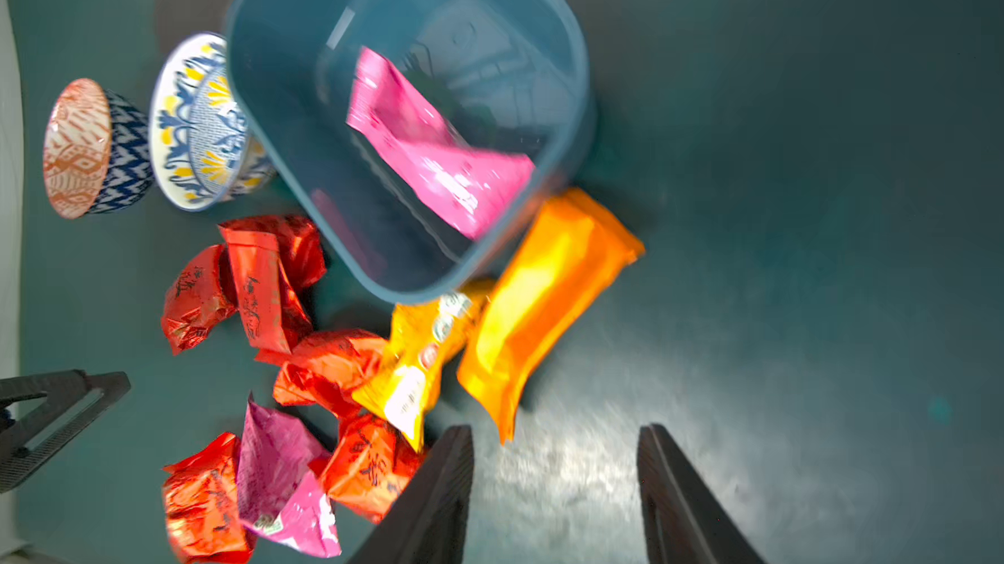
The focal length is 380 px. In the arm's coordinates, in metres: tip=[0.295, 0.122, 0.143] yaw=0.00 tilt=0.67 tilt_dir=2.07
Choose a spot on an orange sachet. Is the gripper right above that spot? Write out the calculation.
Orange sachet: pixel (578, 247)
Going straight down, the gripper lands at: (619, 359)
Offset right in the picture ≈ -0.015 m
Offset up in the picture ≈ 0.060 m
Picture right, in the arm's axes = (cos(yaw), sin(yaw)) = (cos(0.00), sin(0.00)) = (1.000, 0.000)
Picture up, in the arm's axes = (-sin(yaw), cos(yaw)) = (0.000, 1.000)
Move = offset right · picture right + offset up · picture up = -0.015 · (1.000, 0.000) + 0.060 · (0.000, 1.000) = (-0.015, 0.060) m
Target = tip + move = (0.295, 0.122) + (-0.015, 0.060) = (0.280, 0.182) m
Distance to move = √((-0.015)² + 0.060²) = 0.062 m
Lined up (within 0.02 m)? 0.062 ≥ 0.02, so no
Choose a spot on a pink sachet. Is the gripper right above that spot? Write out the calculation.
Pink sachet: pixel (286, 510)
Going straight down, the gripper lands at: (619, 359)
Offset right in the picture ≈ -0.222 m
Offset up in the picture ≈ -0.104 m
Picture right, in the arm's axes = (cos(yaw), sin(yaw)) = (cos(0.00), sin(0.00)) = (1.000, 0.000)
Picture up, in the arm's axes = (-sin(yaw), cos(yaw)) = (0.000, 1.000)
Move = offset right · picture right + offset up · picture up = -0.222 · (1.000, 0.000) + (-0.104) · (0.000, 1.000) = (-0.222, -0.104) m
Target = tip + move = (0.295, 0.122) + (-0.222, -0.104) = (0.073, 0.018) m
Distance to move = √((-0.222)² + (-0.104)²) = 0.245 m
Lined up (within 0.02 m)? 0.245 ≥ 0.02, so no
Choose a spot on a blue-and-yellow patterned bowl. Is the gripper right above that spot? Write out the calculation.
Blue-and-yellow patterned bowl: pixel (211, 165)
Going straight down, the gripper lands at: (619, 359)
Offset right in the picture ≈ -0.326 m
Offset up in the picture ≈ 0.132 m
Picture right, in the arm's axes = (cos(yaw), sin(yaw)) = (cos(0.00), sin(0.00)) = (1.000, 0.000)
Picture up, in the arm's axes = (-sin(yaw), cos(yaw)) = (0.000, 1.000)
Move = offset right · picture right + offset up · picture up = -0.326 · (1.000, 0.000) + 0.132 · (0.000, 1.000) = (-0.326, 0.132) m
Target = tip + move = (0.295, 0.122) + (-0.326, 0.132) = (-0.031, 0.254) m
Distance to move = √((-0.326)² + 0.132²) = 0.352 m
Lined up (within 0.02 m)? 0.352 ≥ 0.02, so no
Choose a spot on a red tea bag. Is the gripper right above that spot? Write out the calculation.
Red tea bag: pixel (200, 298)
Going straight down, the gripper lands at: (619, 359)
Offset right in the picture ≈ -0.360 m
Offset up in the picture ≈ 0.029 m
Picture right, in the arm's axes = (cos(yaw), sin(yaw)) = (cos(0.00), sin(0.00)) = (1.000, 0.000)
Picture up, in the arm's axes = (-sin(yaw), cos(yaw)) = (0.000, 1.000)
Move = offset right · picture right + offset up · picture up = -0.360 · (1.000, 0.000) + 0.029 · (0.000, 1.000) = (-0.360, 0.029) m
Target = tip + move = (0.295, 0.122) + (-0.360, 0.029) = (-0.065, 0.151) m
Distance to move = √((-0.360)² + 0.029²) = 0.361 m
Lined up (within 0.02 m)? 0.361 ≥ 0.02, so no
